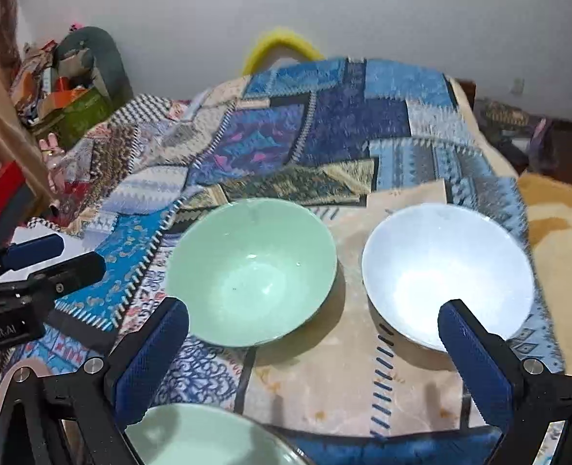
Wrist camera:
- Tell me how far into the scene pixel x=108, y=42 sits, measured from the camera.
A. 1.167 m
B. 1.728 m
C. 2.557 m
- A. 1.167 m
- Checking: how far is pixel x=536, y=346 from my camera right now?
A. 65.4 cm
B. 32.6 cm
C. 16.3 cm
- C. 16.3 cm
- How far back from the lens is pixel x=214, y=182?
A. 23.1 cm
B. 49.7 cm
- B. 49.7 cm
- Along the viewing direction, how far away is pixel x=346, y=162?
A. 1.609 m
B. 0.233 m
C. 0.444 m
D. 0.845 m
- C. 0.444 m
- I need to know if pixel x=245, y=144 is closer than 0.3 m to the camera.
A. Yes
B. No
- B. No
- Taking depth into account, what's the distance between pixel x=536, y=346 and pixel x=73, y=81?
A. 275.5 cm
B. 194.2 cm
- B. 194.2 cm
